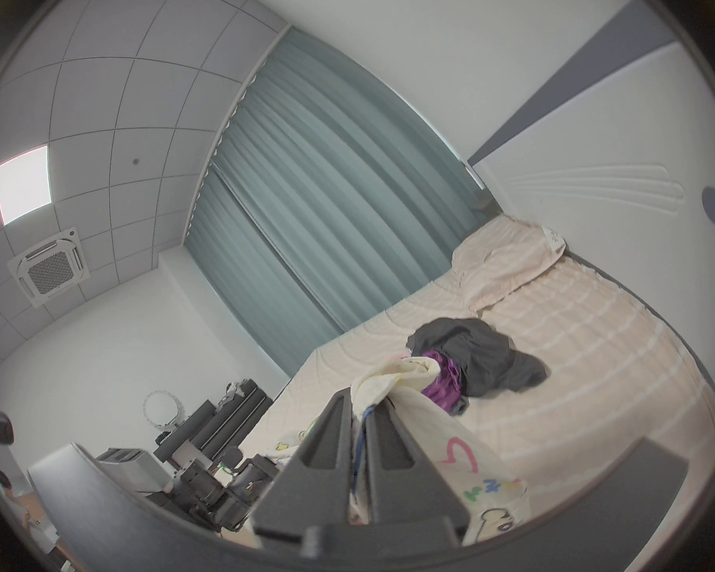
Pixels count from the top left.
Input: Order the surface at (313, 292) and the surface at (511, 333) by distance to the camera: which is closest?
A) the surface at (511, 333)
B) the surface at (313, 292)
Output: A
Input: Between the surface at (244, 286) and the surface at (290, 228), which is nearer the lens?
A) the surface at (290, 228)
B) the surface at (244, 286)
Output: A
Input: the depth at the surface at (305, 300)?
A) 7.1 feet
B) 3.8 feet
Output: A
Input: Between the surface at (441, 386) and the surface at (452, 231), which is at greater depth?
A) the surface at (441, 386)
B) the surface at (452, 231)
Output: B
Input: The surface at (511, 333) and the surface at (305, 300): distance?
A) 3.0 feet
B) 6.4 feet
C) 1.4 feet
Output: B
Input: How far is the surface at (441, 386) located from the surface at (313, 292)?
A) 12.6 feet
B) 5.8 feet
Output: B
